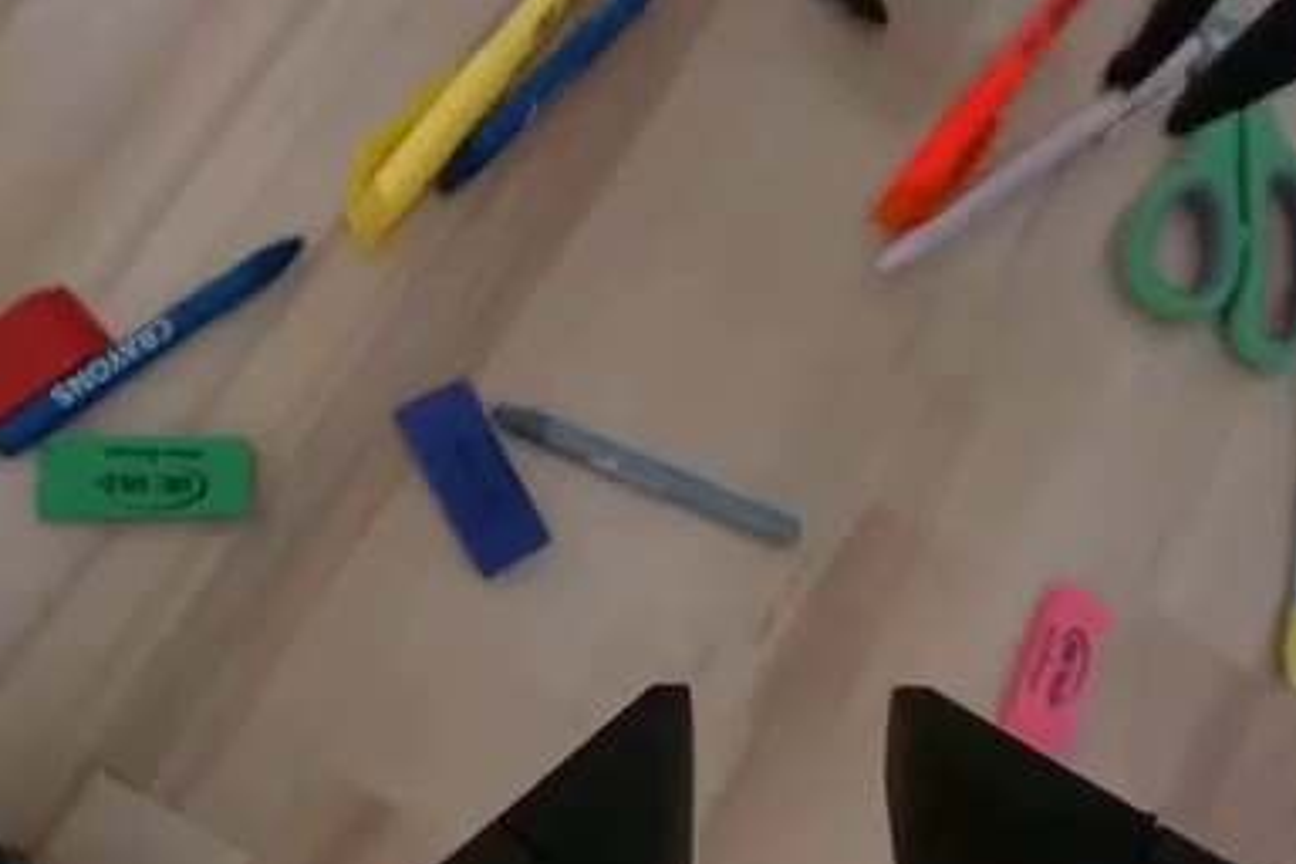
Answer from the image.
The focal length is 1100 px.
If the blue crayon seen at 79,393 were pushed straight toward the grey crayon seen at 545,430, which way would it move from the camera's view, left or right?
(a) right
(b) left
a
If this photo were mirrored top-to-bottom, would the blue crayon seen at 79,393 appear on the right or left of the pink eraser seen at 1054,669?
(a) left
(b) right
a
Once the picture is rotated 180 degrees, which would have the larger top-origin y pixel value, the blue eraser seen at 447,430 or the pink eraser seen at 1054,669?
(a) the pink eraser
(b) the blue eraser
b
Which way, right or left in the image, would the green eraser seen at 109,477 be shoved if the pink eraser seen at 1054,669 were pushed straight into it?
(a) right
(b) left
b
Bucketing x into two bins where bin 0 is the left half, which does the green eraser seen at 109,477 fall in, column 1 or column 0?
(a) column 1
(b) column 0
b
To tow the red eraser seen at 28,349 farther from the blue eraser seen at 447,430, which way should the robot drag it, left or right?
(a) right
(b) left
b
